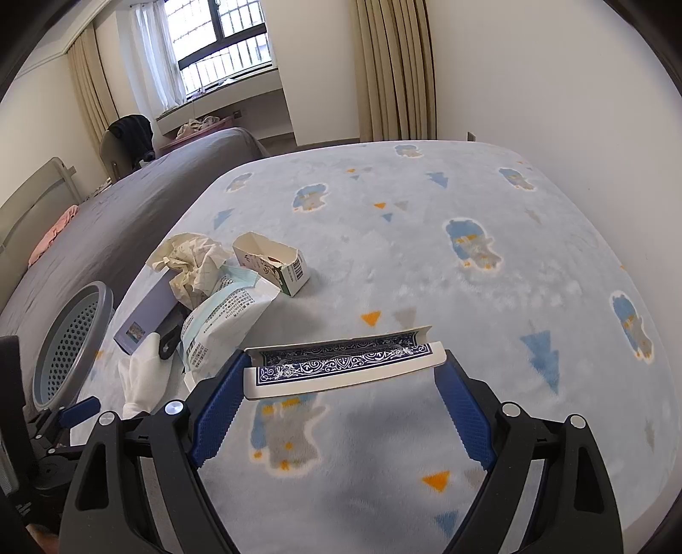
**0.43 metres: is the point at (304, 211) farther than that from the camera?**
no

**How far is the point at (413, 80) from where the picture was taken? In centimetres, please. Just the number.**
122.0

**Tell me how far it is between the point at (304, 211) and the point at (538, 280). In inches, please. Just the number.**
11.6

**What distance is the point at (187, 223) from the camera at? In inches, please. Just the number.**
15.3

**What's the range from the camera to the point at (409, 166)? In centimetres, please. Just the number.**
39.6

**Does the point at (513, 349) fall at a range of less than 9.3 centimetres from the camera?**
no

